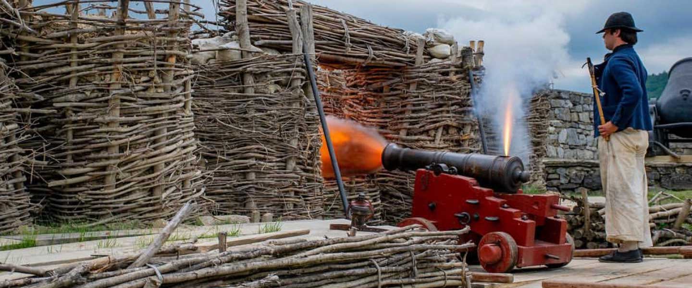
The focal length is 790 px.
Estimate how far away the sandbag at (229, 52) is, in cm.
821.9
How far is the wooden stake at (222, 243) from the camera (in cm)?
393.0
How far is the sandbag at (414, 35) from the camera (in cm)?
1073.4
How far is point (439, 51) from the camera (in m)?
10.789
